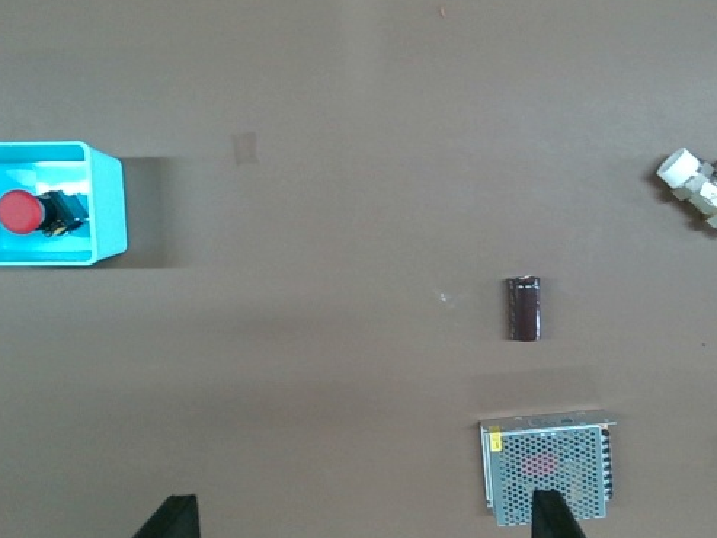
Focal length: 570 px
Q1. what depth is the button at 18,211 at
A1. Depth: 20.3 inches.

Q2. distance from camera to pixel 154,178?
A2. Estimated at 22.9 inches.

Q3. depth from camera for the box at 106,205
A3. I'd estimate 21.5 inches.

Q4. camera to pixel 351,362 distance pls
A4. It's roughly 22.8 inches from the lens.

Q5. Work out how far pixel 178,154 is from the camera's viewpoint.
A5. Depth: 22.8 inches.

Q6. How far from the camera would you say pixel 567,109 is?
A6. Looks like 21.1 inches.

